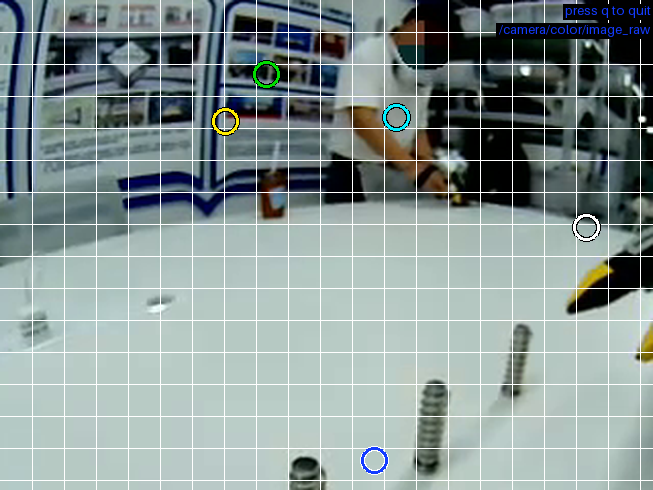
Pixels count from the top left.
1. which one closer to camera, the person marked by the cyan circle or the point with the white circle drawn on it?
the point with the white circle drawn on it
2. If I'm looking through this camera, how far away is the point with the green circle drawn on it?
approximately 2.46 meters
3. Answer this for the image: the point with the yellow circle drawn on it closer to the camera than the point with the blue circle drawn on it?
nope
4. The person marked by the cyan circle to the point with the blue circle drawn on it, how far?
approximately 1.46 meters
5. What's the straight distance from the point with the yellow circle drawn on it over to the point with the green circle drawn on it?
approximately 0.38 meters
